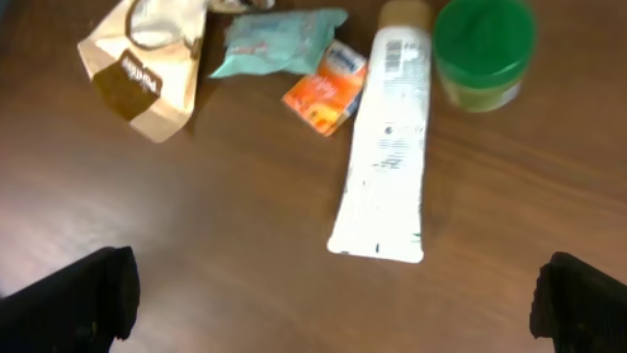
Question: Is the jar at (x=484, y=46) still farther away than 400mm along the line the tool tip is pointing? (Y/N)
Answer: N

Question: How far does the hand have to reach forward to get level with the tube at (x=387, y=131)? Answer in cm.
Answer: 22.4cm

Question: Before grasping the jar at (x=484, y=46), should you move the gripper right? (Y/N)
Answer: Y

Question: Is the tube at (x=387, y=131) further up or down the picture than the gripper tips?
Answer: up

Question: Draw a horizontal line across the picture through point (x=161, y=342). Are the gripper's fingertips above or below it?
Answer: above

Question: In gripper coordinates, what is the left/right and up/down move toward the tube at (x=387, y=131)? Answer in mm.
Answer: right 44mm; down 71mm

